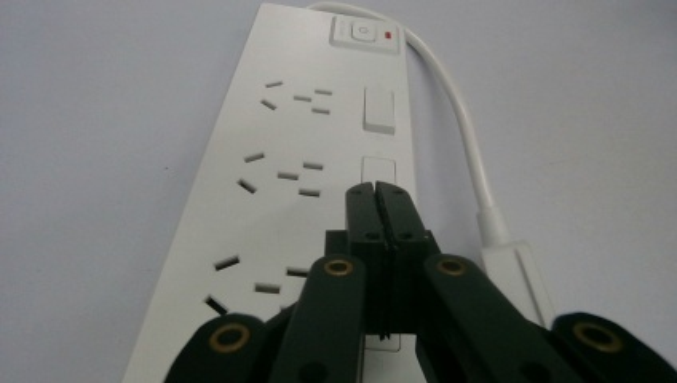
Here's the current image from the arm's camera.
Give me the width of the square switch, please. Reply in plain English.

To grasp the square switch, the gripper must open about 1.3 cm.

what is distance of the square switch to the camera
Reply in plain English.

The z-distance from the camera to the square switch is 15.6 cm.

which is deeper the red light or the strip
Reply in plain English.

Between the red light and the strip, the more distant from the lens is the red light.

